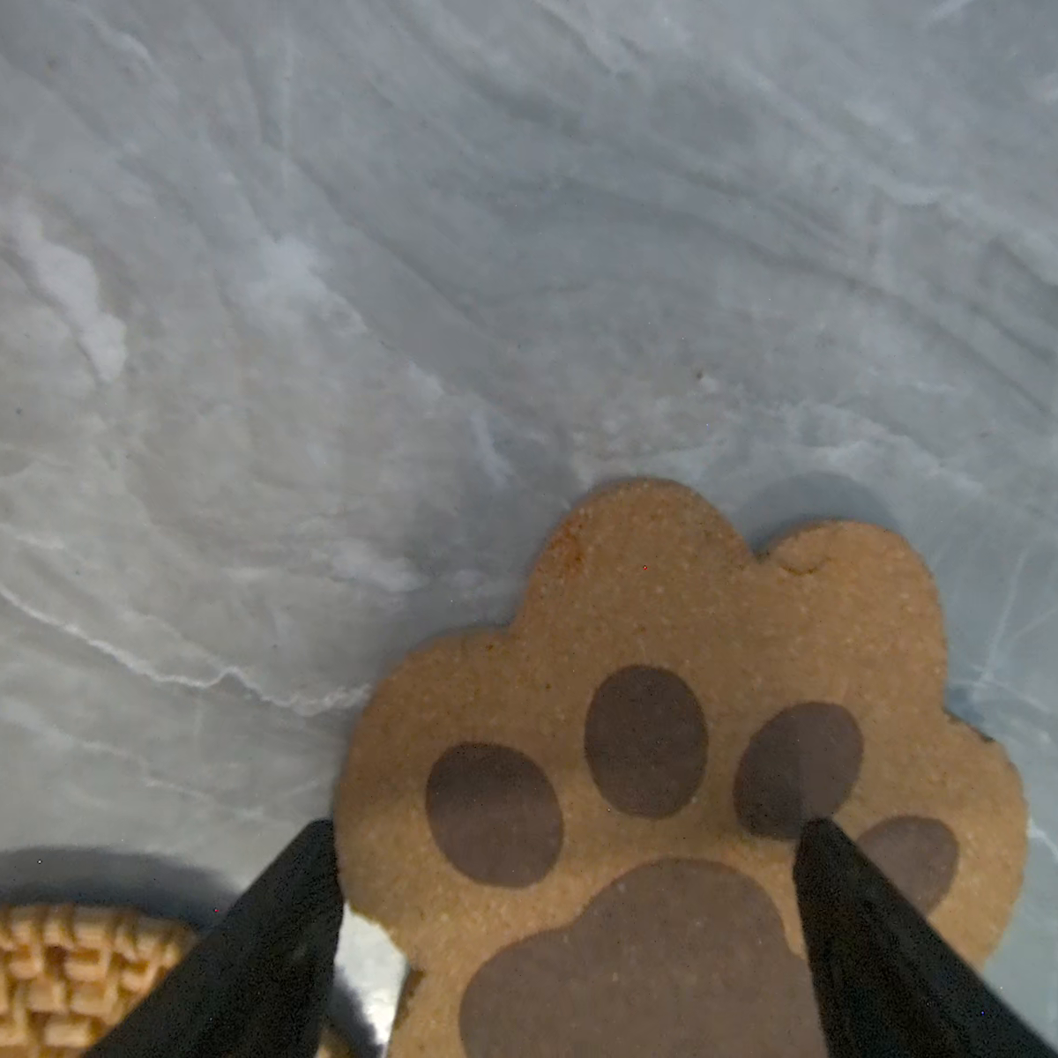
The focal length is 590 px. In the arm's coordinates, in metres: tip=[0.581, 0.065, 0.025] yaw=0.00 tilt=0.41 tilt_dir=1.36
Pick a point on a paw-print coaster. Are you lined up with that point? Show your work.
Paw-print coaster: at (592, 769)
Going straight down, the gripper lands at: (572, 840)
Error right in the image ≈ 0.003 m
Error up in the image ≈ 0.011 m
Image right, in the arm's axes = (cos(yaw), sin(yaw)) = (cos(0.00), sin(0.00)) = (1.000, 0.000)
Image up, in the arm's axes = (-sin(yaw), cos(yaw)) = (0.000, 1.000)
Move = error right · image right + error up · image up = 0.003 · (1.000, 0.000) + 0.011 · (0.000, 1.000) = (0.003, 0.011) m
Target = tip + move = (0.581, 0.065) + (0.003, 0.011) = (0.584, 0.076) m
Distance to move = √(0.003² + 0.011²) = 0.011 m
Lined up (within 0.02 m)? 0.011 < 0.02, so yes
